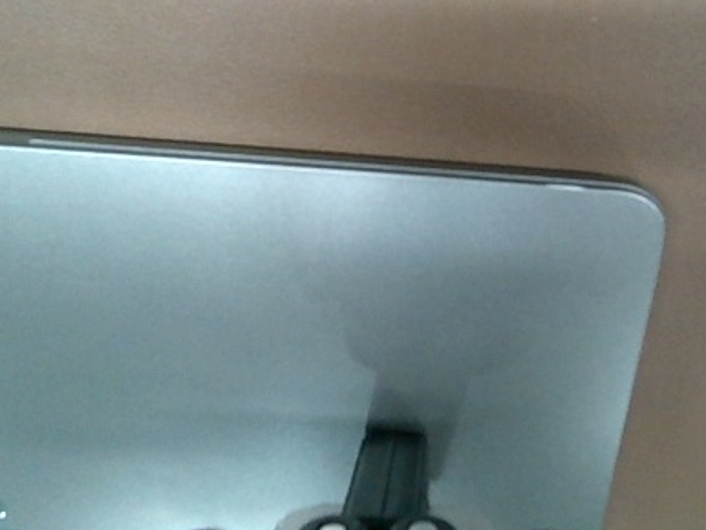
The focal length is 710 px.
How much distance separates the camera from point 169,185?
0.470ft

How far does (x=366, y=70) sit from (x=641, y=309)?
0.243ft

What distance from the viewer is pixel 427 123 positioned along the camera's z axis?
0.458ft

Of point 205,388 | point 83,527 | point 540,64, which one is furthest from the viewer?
point 83,527

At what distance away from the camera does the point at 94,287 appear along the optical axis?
154 millimetres

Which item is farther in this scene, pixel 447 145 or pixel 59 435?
pixel 59 435

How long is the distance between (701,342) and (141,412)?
0.417ft

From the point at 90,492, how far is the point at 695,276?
0.485ft

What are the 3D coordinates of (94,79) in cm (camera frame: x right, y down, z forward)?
(-5.0, -3.7, 14.4)

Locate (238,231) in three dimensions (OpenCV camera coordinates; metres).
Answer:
(-0.022, -0.007, 0.145)

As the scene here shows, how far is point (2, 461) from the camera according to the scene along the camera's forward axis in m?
0.176

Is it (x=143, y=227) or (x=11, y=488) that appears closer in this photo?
(x=143, y=227)

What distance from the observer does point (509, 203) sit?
5.34 inches

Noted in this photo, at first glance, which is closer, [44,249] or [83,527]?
[44,249]

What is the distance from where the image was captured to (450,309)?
0.147 m

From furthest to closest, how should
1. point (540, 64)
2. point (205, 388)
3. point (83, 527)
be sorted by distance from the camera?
point (83, 527) > point (205, 388) > point (540, 64)

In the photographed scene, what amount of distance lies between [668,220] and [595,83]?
3.4 cm

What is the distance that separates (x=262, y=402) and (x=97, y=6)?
0.288 feet

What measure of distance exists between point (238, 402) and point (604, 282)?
8.4 cm

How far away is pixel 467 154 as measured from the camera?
0.141m

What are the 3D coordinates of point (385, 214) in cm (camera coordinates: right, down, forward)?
(0.7, -1.0, 14.0)

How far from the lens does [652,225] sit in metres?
0.133

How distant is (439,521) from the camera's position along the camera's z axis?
4.77 inches
